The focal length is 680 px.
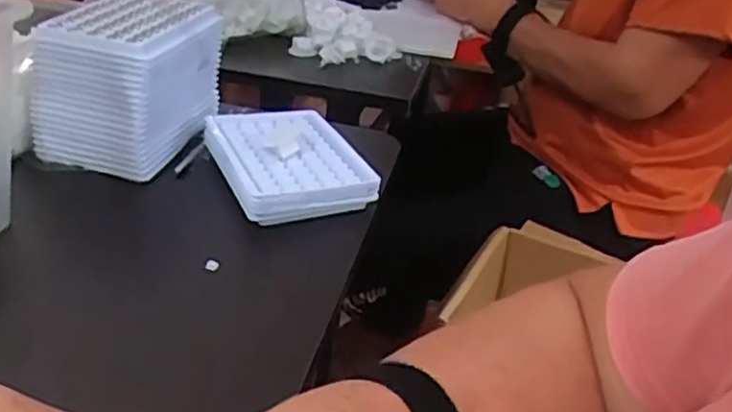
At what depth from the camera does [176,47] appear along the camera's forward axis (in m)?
0.472

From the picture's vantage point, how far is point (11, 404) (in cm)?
16.5

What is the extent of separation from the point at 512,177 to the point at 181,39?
22.80 inches

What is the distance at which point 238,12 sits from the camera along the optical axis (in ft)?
2.349

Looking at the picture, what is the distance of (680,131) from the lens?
0.875 m

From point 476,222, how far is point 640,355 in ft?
2.363

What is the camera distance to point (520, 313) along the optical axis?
0.319 metres

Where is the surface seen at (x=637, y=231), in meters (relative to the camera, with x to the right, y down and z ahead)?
(0.363, 0.034, 0.931)

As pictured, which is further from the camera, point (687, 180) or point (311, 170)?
point (687, 180)

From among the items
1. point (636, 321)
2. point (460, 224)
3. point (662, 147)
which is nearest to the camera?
point (636, 321)

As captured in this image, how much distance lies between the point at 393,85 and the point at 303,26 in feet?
0.430

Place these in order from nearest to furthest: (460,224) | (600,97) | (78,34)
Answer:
(78,34) < (600,97) < (460,224)

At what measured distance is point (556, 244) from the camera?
2.606 feet

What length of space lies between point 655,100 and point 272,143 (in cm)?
52.7

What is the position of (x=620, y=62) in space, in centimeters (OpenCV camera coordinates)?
(27.8, -15.7, 75.7)

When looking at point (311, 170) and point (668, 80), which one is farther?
point (668, 80)

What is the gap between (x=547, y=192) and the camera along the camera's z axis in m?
0.948

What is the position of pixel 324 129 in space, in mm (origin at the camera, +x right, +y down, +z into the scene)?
(-33, -61, 540)

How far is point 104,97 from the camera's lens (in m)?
0.468

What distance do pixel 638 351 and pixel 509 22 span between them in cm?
86.0

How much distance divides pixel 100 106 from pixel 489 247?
1.543 ft

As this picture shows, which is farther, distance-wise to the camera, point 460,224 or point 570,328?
point 460,224

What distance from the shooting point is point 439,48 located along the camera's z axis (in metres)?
1.058
